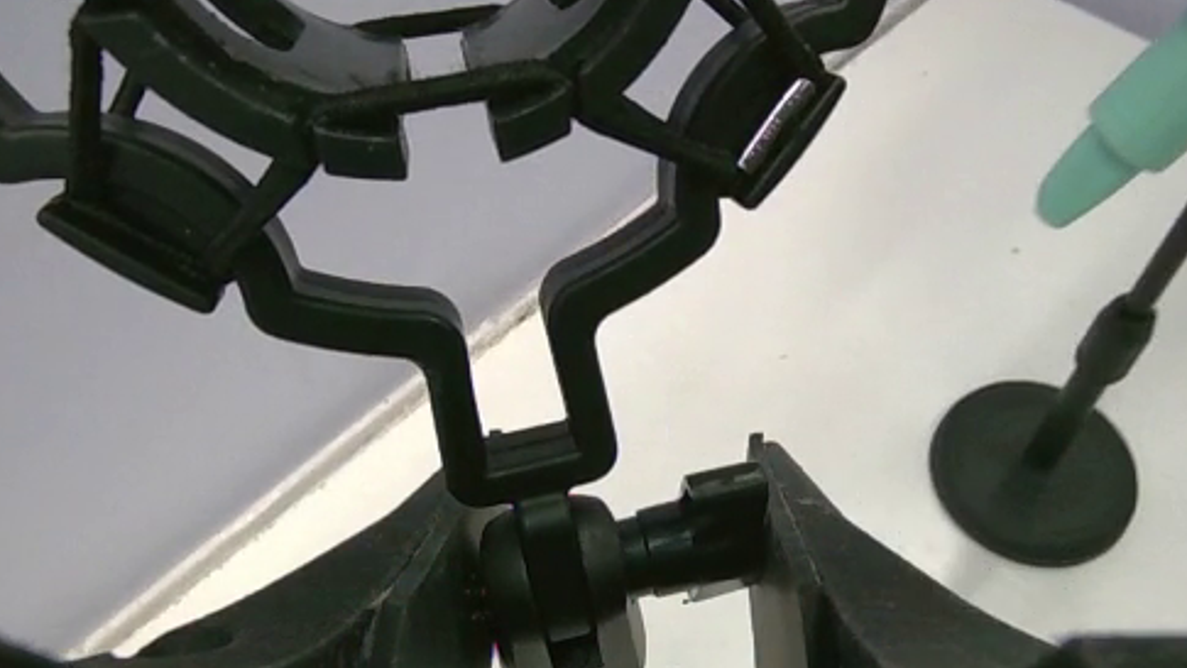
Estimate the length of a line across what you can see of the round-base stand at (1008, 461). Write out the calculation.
True size ~ 10.8 cm
Edge pixels: (940, 423), (1126, 527)
Size in pixels = sqrt((1126 - 940)**2 + (527 - 423)**2) = 213 px
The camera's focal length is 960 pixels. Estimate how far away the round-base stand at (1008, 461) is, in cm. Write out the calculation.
Distance = focal length * true size / size in pixels = 960 * 10.8 / 213 = 48.7 cm
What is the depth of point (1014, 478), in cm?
51.0
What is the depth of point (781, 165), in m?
0.098
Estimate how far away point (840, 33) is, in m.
0.095
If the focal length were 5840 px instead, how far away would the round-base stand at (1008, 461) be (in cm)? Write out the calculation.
Distance = focal length * true size / size in pixels = 5840 * 10.8 / 213 = 296.1 cm
